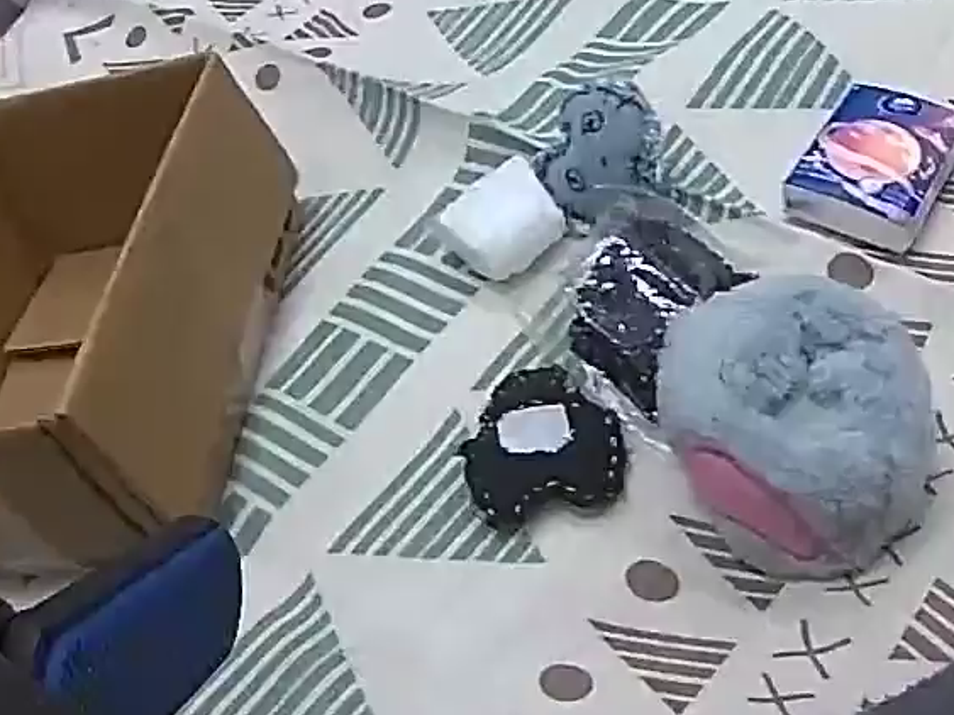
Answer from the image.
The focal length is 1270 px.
(1) A person facing toward the camera: which side of the small black plush located at <580, 470> is the blue-grey plush located at <795, 378> on for them, left or right?
Solution: Left
(2) Shifting my gaze from the small black plush located at <580, 470> to the blue-grey plush located at <795, 378> in this shot, do my eyes move right or left?
Solution: Right
